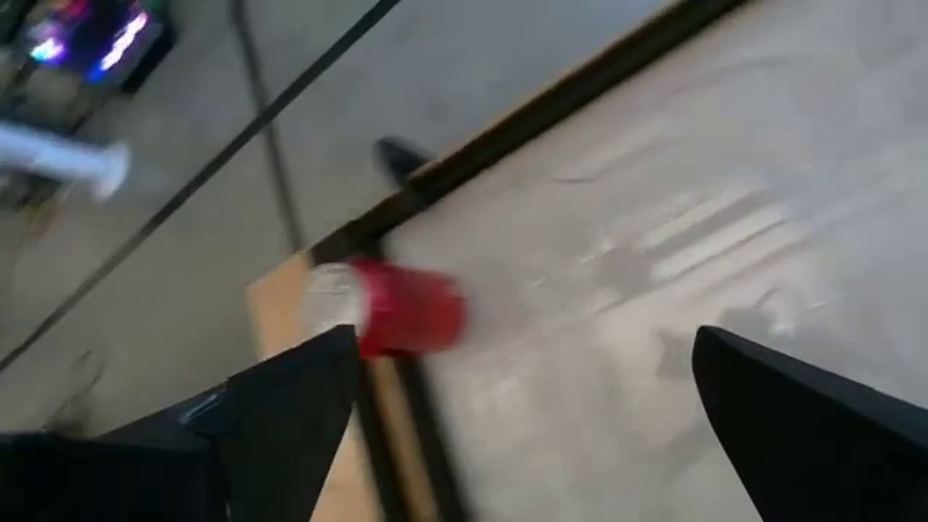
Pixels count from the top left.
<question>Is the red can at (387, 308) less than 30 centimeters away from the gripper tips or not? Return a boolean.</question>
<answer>True</answer>
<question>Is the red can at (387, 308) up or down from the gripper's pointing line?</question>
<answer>Down</answer>
